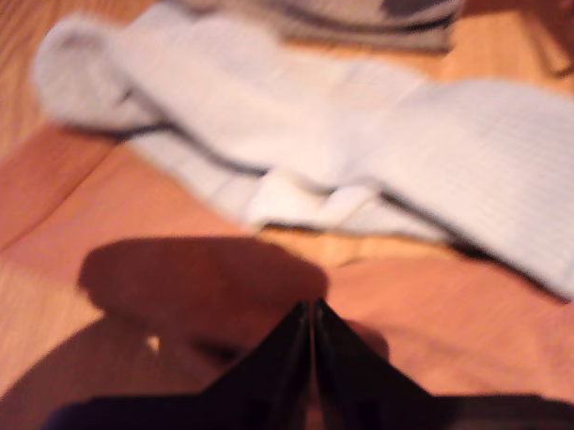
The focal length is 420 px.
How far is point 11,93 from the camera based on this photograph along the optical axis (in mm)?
222

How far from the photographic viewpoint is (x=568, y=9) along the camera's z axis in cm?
21.8

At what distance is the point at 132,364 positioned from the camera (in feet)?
0.546

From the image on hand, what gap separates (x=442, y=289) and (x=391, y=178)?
0.051 m

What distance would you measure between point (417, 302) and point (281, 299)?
54 millimetres

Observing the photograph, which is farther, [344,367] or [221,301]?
[221,301]

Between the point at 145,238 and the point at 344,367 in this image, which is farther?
the point at 145,238

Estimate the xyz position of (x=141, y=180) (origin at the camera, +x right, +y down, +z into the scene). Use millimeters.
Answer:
(-67, -16, 198)

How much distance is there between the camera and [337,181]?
166 millimetres

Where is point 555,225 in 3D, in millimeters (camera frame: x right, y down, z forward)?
(102, 4, 161)

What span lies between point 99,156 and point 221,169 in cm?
6.0

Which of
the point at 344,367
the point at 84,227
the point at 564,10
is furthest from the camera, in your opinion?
the point at 564,10

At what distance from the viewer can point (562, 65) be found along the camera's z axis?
206mm

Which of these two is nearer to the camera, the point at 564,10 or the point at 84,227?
the point at 84,227

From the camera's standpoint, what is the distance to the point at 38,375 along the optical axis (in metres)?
0.168

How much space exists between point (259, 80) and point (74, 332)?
0.129 m

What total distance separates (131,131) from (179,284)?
80 millimetres

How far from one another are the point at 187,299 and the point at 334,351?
87 millimetres

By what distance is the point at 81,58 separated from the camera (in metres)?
0.160

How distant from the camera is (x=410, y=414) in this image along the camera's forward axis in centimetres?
5.3

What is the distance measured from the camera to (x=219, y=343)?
0.507ft

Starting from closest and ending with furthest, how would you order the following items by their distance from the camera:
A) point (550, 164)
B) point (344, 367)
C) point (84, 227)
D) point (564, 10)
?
point (344, 367), point (550, 164), point (84, 227), point (564, 10)

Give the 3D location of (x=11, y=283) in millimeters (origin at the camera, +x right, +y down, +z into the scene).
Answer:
(-117, 29, 184)
